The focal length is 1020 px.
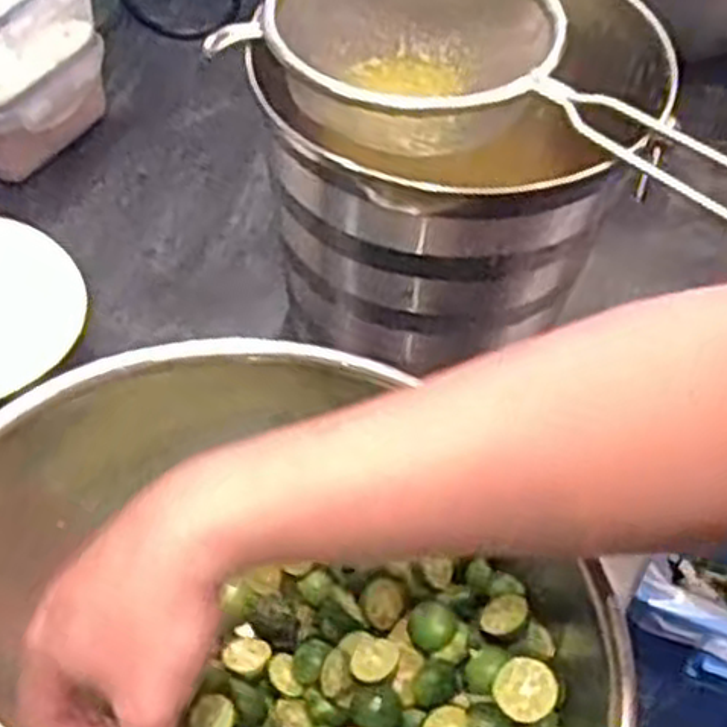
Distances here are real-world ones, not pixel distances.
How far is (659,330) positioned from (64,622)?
0.826 ft

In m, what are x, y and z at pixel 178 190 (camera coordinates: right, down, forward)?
(-0.137, -0.126, 0.764)

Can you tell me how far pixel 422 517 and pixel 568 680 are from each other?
0.143m

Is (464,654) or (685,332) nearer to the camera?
(685,332)

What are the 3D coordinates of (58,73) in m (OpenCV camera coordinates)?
(-0.222, -0.208, 0.752)

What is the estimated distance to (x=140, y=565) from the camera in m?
0.382

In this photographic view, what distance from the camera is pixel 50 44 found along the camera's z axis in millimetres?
741

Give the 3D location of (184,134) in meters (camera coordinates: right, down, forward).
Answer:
(-0.140, -0.176, 0.812)

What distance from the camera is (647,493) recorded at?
377 millimetres

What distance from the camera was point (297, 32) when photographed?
605 millimetres

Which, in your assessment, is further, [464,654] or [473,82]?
[473,82]

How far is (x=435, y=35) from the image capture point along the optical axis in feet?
2.040

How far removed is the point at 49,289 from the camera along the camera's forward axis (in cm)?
61.8

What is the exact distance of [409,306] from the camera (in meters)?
0.562

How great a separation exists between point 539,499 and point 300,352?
182 mm

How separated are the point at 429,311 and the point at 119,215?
289mm

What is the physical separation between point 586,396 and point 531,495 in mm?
41

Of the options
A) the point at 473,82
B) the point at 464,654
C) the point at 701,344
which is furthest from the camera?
the point at 473,82

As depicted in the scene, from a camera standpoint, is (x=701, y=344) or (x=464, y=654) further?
(x=464, y=654)

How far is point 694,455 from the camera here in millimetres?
372

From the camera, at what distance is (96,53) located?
0.771 m

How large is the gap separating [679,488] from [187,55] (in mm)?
642

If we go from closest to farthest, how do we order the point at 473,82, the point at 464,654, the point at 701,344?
the point at 701,344, the point at 464,654, the point at 473,82
